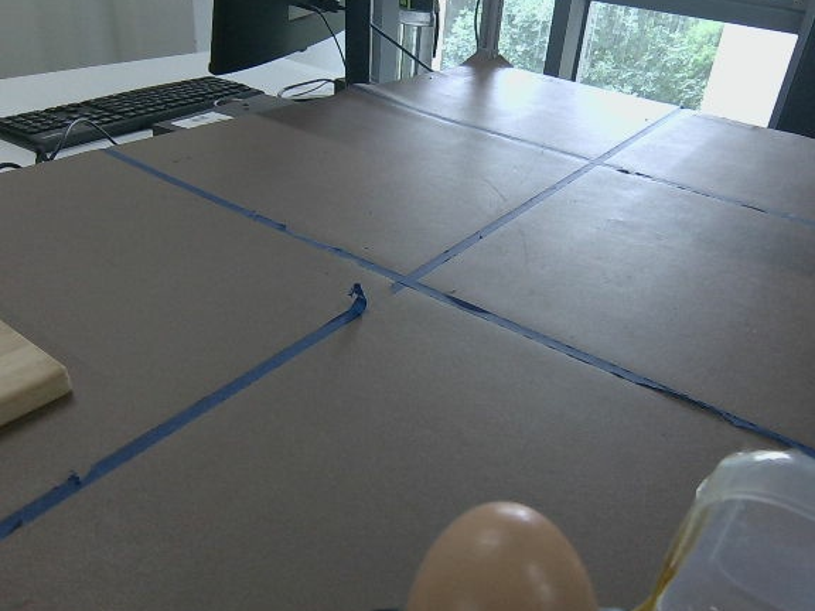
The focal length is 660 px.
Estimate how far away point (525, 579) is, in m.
0.145
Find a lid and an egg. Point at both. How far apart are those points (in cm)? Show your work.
Lid: pixel (771, 543), depth: about 26.8 cm
Egg: pixel (498, 570), depth: about 14.6 cm
Gap in the image plane: about 12.7 cm
Depth gap = 26.8 - 14.6 = 12.2 cm
Distance = sqrt(gap in the image plane^2 + depth gap^2) = sqrt(12.7^2 + 12.2^2) = 17.6 cm
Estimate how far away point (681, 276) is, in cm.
57.9
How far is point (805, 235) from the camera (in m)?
0.694
